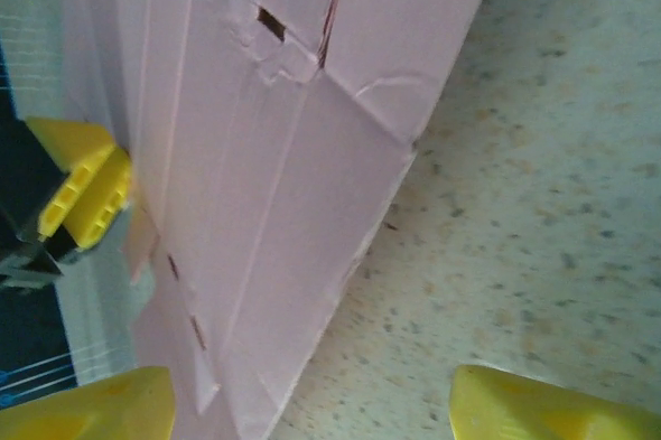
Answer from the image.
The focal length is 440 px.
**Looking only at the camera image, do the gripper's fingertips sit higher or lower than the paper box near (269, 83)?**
lower

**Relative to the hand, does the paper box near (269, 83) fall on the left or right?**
left

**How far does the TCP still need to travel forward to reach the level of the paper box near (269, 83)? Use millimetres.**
84 mm

